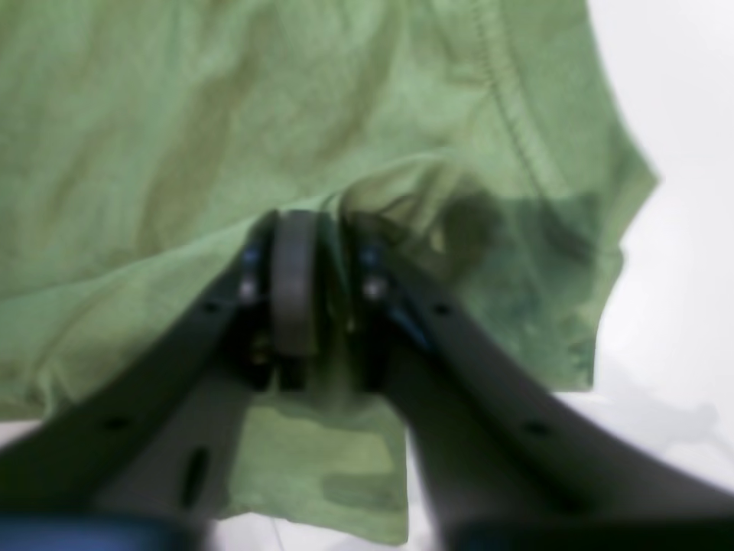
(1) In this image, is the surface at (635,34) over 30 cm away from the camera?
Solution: No.
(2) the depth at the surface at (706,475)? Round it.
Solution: 16 cm.
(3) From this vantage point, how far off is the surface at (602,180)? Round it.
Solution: 13 cm.
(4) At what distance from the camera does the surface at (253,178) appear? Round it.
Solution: 14 cm.
